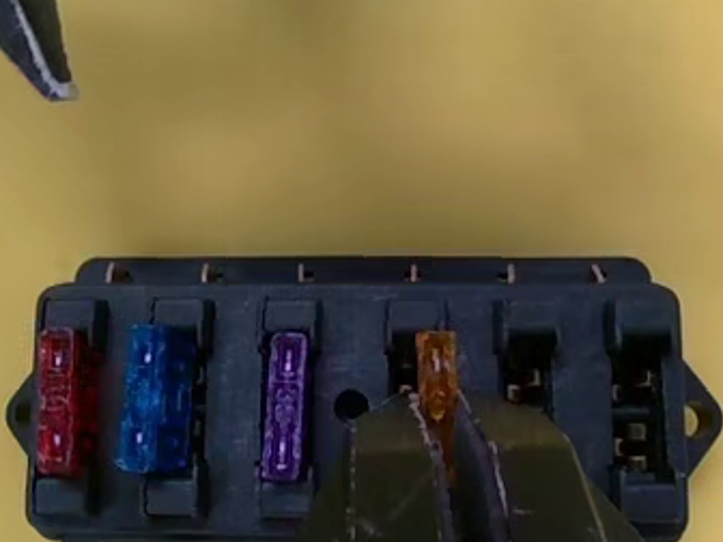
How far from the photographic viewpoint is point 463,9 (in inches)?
5.99

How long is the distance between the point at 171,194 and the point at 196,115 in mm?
15

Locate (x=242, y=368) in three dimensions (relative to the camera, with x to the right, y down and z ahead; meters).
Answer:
(-0.017, 0.014, 0.118)

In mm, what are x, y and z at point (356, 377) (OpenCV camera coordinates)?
(-1, 15, 116)

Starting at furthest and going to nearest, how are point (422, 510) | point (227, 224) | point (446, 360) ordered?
point (227, 224) → point (446, 360) → point (422, 510)

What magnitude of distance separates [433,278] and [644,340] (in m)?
0.032

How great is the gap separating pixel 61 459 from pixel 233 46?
7.8cm

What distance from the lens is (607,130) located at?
0.477 ft

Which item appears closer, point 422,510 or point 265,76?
point 422,510

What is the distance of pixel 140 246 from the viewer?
0.469 feet

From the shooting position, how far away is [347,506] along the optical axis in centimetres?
7.0

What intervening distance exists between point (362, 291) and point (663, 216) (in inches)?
2.17

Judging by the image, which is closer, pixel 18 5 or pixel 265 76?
pixel 18 5

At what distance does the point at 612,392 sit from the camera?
116 mm

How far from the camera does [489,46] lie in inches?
5.93

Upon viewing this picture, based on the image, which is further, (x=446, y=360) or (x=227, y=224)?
(x=227, y=224)

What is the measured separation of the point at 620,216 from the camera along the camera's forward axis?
14.1 centimetres

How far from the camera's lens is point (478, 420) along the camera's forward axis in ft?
0.282

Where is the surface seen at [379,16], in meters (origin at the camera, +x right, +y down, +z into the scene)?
(0.003, -0.044, 0.153)

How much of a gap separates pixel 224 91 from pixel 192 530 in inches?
3.00

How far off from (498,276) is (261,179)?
4.4 cm

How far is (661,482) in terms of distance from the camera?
0.363ft

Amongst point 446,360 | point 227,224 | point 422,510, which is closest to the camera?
point 422,510
